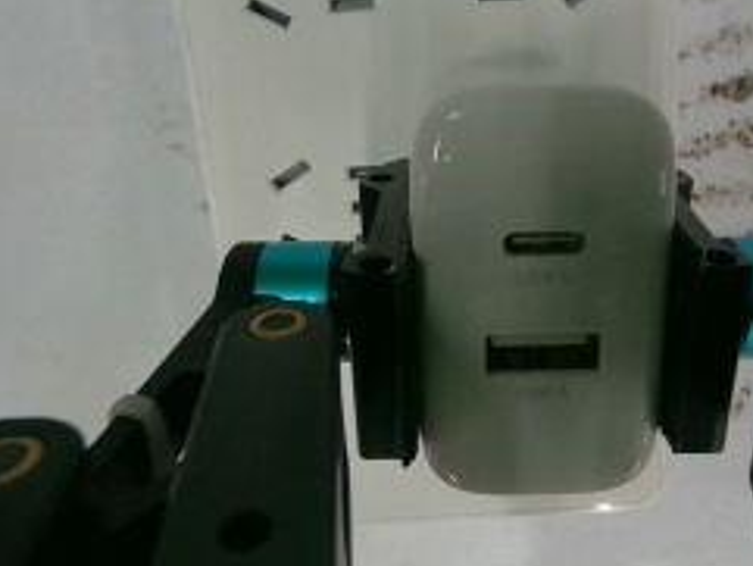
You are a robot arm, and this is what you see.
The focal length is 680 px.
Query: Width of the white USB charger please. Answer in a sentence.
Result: The true width of the white USB charger is 1.3 in.
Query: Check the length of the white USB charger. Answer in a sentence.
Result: End to end, the white USB charger spans about 2.2 in.
